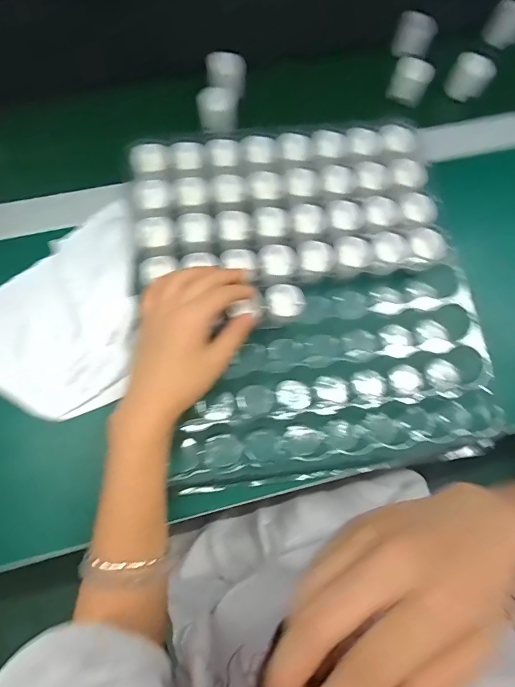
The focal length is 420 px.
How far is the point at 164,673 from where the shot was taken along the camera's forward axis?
9.40 inches

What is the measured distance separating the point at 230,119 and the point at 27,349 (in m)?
0.313

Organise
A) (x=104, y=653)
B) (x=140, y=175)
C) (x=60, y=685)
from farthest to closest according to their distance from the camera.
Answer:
1. (x=140, y=175)
2. (x=104, y=653)
3. (x=60, y=685)

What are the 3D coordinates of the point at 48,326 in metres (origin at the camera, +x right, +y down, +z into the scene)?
(-0.194, -0.016, 0.389)

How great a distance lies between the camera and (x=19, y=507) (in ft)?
1.245

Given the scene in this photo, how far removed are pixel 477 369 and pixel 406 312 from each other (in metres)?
0.081

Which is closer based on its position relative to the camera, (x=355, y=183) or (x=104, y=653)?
(x=104, y=653)

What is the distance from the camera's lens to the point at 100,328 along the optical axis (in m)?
0.388

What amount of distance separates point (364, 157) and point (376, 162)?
1.5cm

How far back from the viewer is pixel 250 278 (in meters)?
0.390

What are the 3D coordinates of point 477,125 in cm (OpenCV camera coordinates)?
(49.1, -48.8, 96.5)

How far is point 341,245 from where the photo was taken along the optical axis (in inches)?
15.89

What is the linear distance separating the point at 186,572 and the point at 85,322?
0.262 m

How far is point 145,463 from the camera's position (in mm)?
298

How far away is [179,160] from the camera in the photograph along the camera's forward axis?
414 mm

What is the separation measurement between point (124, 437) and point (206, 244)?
0.195 m

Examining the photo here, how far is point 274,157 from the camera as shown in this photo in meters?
0.429

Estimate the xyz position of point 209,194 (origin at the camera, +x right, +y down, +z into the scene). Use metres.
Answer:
(-0.047, -0.144, 0.409)

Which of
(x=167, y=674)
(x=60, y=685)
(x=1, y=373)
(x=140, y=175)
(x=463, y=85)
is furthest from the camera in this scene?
(x=463, y=85)

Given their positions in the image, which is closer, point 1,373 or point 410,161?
point 1,373

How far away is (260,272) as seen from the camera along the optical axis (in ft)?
1.303

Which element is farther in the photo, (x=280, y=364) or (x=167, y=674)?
(x=280, y=364)

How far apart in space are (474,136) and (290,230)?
843 mm
